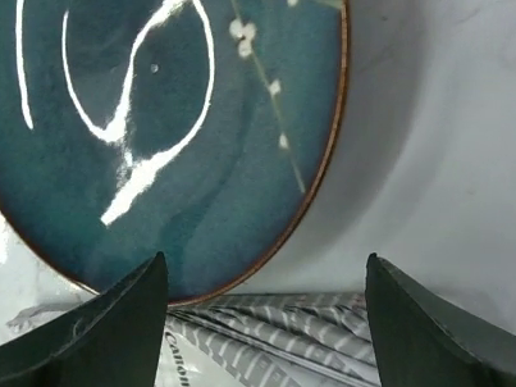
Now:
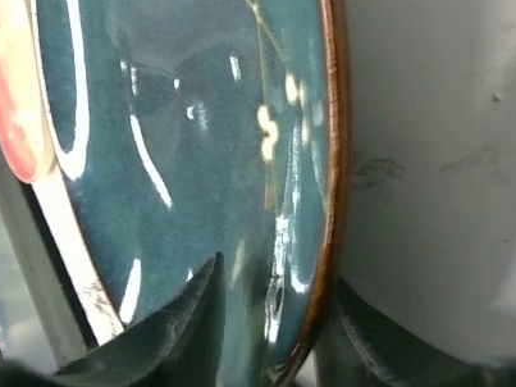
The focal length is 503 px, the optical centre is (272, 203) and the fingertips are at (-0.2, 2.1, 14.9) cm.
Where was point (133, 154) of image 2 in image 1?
[79, 141]
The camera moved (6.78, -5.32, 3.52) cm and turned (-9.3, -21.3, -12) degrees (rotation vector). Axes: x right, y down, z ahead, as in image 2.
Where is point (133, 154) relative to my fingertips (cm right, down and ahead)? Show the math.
Same point in image 1: (79, 141)
Lens distortion: small
With the camera's turn undone = (79, 141) rotated by (9.3, 21.3, 12) degrees = (295, 43)
Shift in x = 295 - 133 = 162 px
Pixels from centre = 295 - 272 = 23 px
Depth = (focal length * move right - pixels from centre * move ahead) / shift = (503 * 6.78 - 23 * 3.52) / 162 = (3410.34 - 80.96) / 162 = 3329.38 / 162 = 20.6 cm
Right of the camera = (x - centre x) * depth / focal length = (133 - 272) * 20.6 / 503 = -5.7 cm
Down from the camera = (y - centre y) * depth / focal length = (154 - 203) * 20.6 / 503 = -2.0 cm
Offset = (right, down, depth) - fingertips = (-5.7, -2.0, 20.6) - (-0.2, 2.1, 14.9) = (-5.5, -4.1, 5.7) cm
Between the fingers? no
